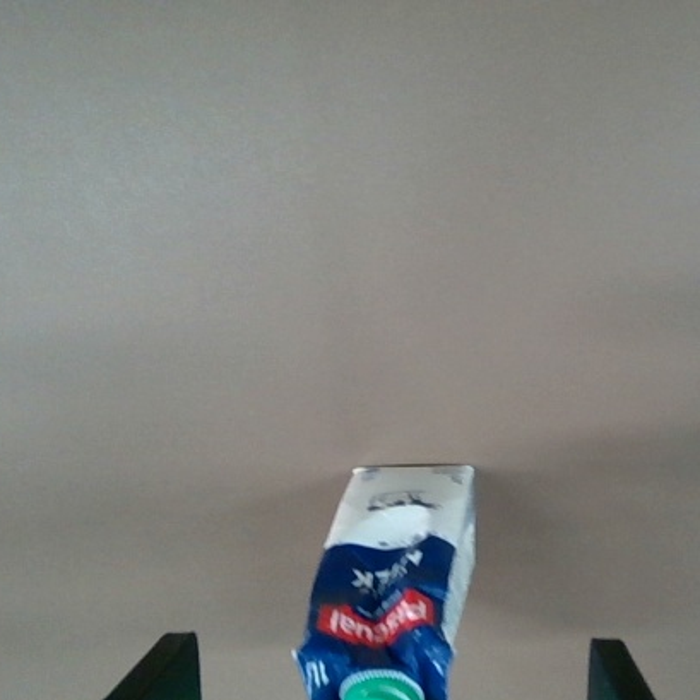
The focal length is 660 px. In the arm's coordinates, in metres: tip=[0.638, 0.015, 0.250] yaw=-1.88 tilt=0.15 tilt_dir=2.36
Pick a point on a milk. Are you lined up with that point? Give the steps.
Milk: pixel (389, 678)
Spot straight below the gripper: (450, 409)
Error right in the picture ≈ -0.013 m
Error up in the picture ≈ -0.055 m
Picture right, in the arm's axes = (cos(yaw), sin(yaw)) = (cos(-1.88), sin(-1.88)) = (-0.304, -0.953)
Picture up, in the arm's axes = (-sin(yaw), cos(yaw)) = (0.953, -0.304)
Move = error right × picture right + error up × picture up = -0.013 × (-0.304, -0.953) + (-0.055) × (0.953, -0.304) = (-0.048, 0.029) m
Target = tip + move = (0.638, 0.015) + (-0.048, 0.029) = (0.590, 0.044) m
Length of the move = √((-0.048)² + 0.029²) = 0.056 m
Lined up (within 0.02 m)? 0.056 ≥ 0.02, so no
